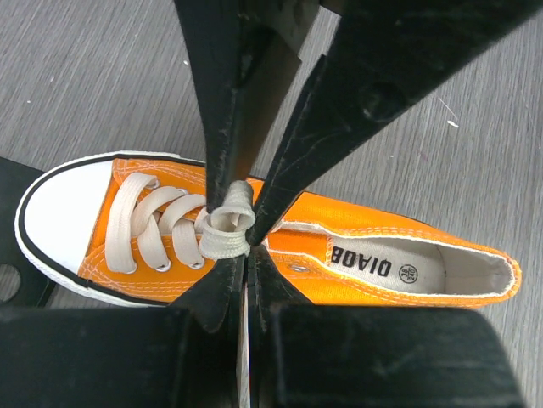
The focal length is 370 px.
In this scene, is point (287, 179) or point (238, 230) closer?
point (287, 179)

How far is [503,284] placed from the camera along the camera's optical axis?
6.79 inches

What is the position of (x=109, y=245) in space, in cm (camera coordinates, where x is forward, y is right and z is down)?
(16.6, -7.5, 1.9)

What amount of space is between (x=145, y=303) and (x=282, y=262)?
0.259 ft

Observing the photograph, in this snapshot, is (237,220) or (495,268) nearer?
(237,220)

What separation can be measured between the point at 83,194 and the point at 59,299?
7.3 cm

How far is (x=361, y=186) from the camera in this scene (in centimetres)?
25.0

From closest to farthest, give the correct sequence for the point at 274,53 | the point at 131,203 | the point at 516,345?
the point at 274,53 < the point at 131,203 < the point at 516,345

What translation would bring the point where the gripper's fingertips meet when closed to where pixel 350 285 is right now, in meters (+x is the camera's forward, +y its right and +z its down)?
(0.027, 0.049, 0.020)

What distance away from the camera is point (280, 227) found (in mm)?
177

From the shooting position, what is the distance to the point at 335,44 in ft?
0.204

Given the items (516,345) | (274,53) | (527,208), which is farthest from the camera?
(527,208)

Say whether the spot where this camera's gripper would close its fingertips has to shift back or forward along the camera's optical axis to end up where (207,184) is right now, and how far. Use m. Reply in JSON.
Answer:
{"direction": "back", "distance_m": 0.034}

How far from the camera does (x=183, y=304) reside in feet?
0.273

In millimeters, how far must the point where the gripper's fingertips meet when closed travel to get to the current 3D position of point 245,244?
19

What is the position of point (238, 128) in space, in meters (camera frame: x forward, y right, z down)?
(0.094, -0.009, -0.019)

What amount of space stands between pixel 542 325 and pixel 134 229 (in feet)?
0.849

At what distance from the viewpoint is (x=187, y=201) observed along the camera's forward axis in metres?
0.183

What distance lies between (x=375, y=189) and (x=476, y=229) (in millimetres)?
74

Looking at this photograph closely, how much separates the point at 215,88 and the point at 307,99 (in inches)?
0.92

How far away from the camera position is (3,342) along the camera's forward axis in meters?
0.031

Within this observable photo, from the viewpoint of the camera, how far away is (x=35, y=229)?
0.177 m

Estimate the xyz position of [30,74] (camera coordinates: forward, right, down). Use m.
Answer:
(0.239, -0.164, -0.088)

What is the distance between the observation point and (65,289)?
0.212 metres

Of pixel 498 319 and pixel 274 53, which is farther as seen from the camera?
pixel 498 319

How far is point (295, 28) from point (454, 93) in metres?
0.224

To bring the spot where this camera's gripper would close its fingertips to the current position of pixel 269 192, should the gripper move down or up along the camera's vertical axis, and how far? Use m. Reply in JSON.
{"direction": "up", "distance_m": 0.022}
